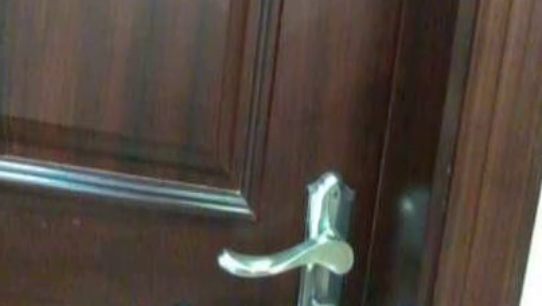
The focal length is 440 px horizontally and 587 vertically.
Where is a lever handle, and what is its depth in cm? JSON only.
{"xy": [327, 252], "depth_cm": 37.7}
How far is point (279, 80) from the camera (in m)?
0.40
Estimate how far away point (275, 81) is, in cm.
39.9
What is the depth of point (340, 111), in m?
0.41
